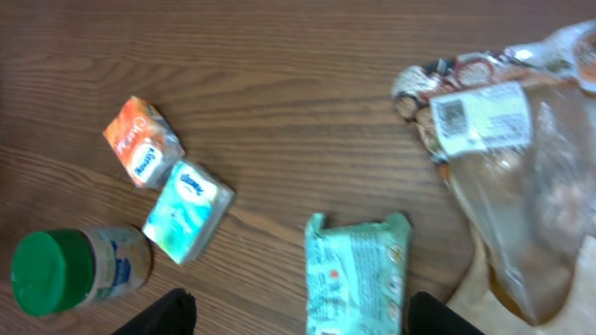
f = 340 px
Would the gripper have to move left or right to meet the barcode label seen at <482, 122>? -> right
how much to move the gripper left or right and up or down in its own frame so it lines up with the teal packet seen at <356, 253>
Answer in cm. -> right: 3.1 cm, down: 6.0 cm
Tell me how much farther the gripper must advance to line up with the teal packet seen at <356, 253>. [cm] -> 10.8 cm
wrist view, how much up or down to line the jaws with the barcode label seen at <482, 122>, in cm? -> up: 2.4 cm
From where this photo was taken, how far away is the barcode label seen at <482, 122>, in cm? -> 19.0 cm
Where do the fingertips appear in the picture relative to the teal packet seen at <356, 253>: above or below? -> below
